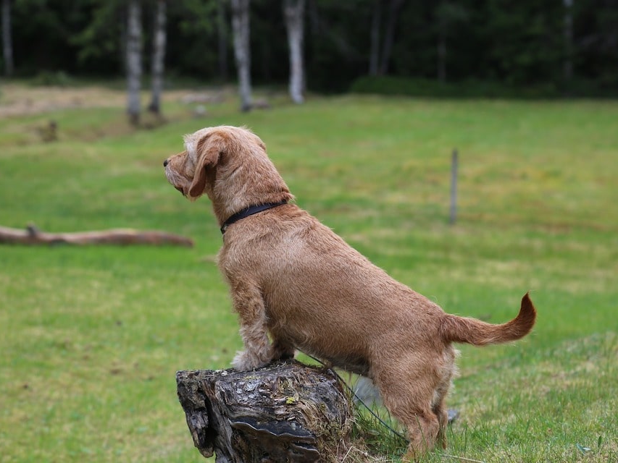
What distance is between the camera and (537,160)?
30676mm

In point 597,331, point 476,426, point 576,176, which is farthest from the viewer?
point 576,176

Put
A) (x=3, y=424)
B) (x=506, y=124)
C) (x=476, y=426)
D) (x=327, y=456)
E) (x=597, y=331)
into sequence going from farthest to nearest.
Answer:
(x=506, y=124), (x=597, y=331), (x=3, y=424), (x=476, y=426), (x=327, y=456)

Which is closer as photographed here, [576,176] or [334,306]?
[334,306]

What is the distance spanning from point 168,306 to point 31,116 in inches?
1096

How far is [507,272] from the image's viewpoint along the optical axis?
16.7m

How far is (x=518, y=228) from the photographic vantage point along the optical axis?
69.9 ft

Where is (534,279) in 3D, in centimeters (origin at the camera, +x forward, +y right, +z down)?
(1625, 479, 102)

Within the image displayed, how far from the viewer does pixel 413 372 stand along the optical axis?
475cm

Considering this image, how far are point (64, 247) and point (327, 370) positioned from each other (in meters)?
12.6

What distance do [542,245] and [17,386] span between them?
1392cm

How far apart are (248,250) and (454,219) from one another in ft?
56.2

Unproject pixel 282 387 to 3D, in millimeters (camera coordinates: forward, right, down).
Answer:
(4724, -163, 972)

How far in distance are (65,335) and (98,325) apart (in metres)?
0.63

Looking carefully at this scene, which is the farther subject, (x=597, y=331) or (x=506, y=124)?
(x=506, y=124)

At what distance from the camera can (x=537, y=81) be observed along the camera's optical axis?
176 feet

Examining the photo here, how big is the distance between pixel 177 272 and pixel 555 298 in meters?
7.28

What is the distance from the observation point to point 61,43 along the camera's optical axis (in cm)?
6810

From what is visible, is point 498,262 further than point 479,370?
Yes

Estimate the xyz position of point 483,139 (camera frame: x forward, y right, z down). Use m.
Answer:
(35.22, 8.06, -4.23)

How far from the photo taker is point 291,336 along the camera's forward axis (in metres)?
5.12

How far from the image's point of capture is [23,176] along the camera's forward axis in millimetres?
25310

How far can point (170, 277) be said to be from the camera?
48.1 feet
